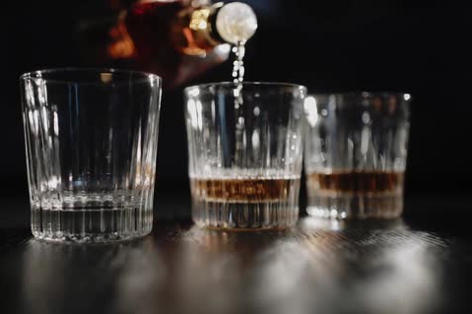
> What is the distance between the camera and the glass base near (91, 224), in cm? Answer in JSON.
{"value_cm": 55.6}
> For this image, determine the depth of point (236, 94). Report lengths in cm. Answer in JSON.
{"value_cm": 62.3}
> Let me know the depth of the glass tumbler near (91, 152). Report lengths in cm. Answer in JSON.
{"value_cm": 56.2}
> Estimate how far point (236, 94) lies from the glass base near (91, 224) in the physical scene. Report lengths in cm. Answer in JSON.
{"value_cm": 13.3}
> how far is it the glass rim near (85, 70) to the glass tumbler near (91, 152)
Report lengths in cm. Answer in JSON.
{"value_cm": 4.6}
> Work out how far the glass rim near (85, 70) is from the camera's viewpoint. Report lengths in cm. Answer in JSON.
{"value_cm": 56.3}
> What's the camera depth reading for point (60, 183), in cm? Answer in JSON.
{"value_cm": 56.5}
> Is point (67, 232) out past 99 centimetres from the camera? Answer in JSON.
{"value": false}
